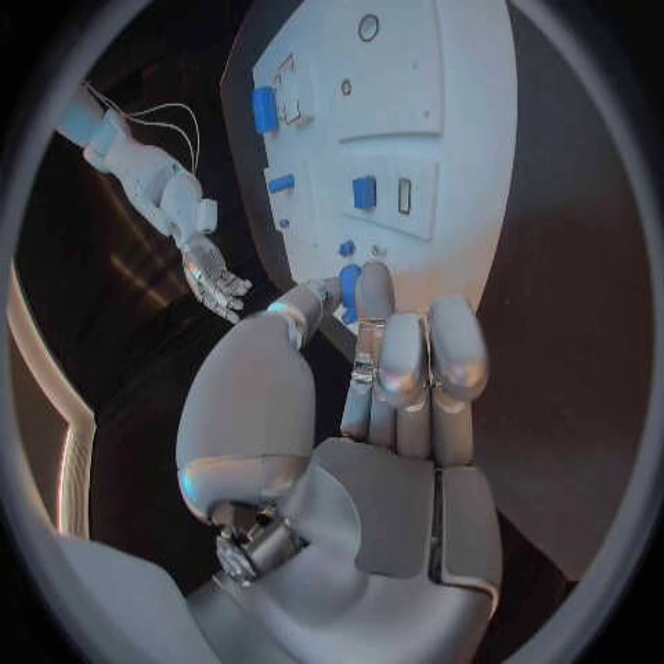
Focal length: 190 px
By my estimate, the small peg at (347, 248) is 22.1 centimetres from the camera.
By my estimate, the square block at (365, 192) is 14.8 centimetres from the camera.
The camera sees the small bar at (281, 184) at a depth of 22.8 centimetres.
Of the two, the surface at (464, 234) and the white task board at (458, 168), the farther is the surface at (464, 234).
The surface at (329, 204) appears at a camera distance of 21.8 centimetres.
Relative to the camera, the surface at (173, 371) sits at a depth of 87.5 centimetres.
